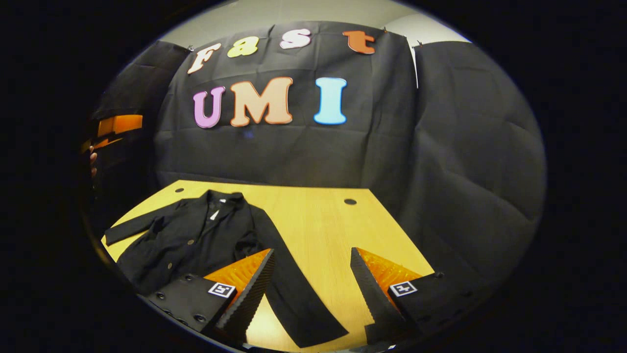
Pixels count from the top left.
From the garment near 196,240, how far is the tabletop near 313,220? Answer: ~38 centimeters.
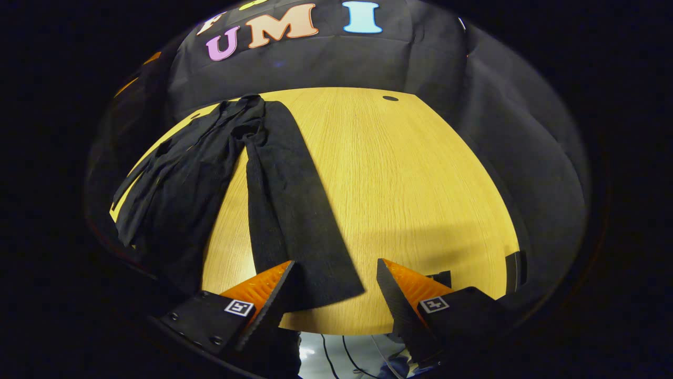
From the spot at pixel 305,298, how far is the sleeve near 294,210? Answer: ~12 centimeters.
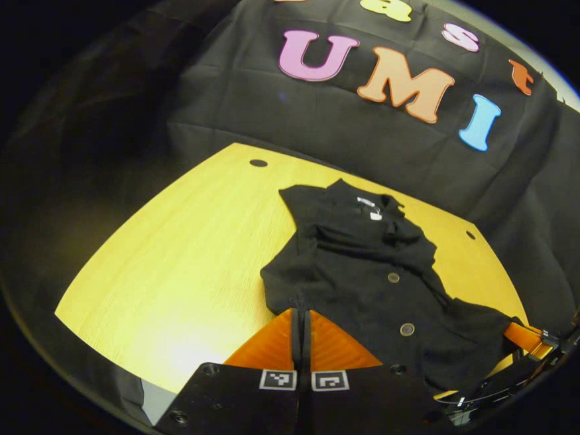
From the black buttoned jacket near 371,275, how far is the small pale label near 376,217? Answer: ~18 centimeters.
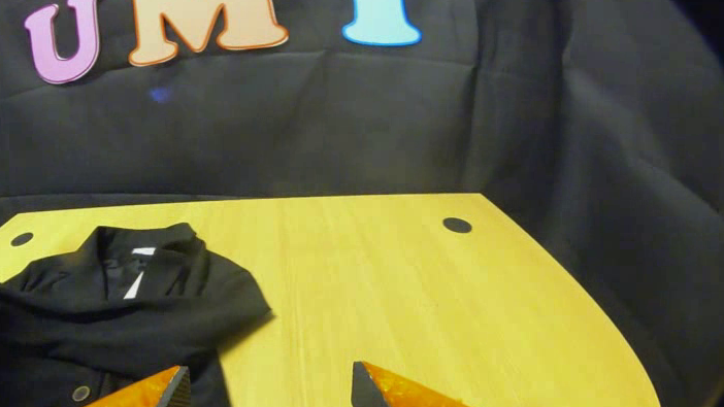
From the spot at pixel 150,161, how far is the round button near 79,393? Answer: ~67 centimeters.
